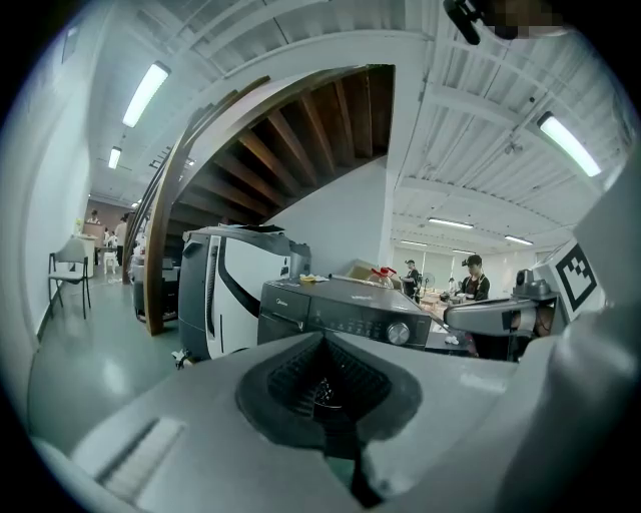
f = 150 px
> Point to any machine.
(341, 315)
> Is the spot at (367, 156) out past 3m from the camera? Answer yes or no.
no
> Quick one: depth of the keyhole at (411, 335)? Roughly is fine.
no keyhole in this image
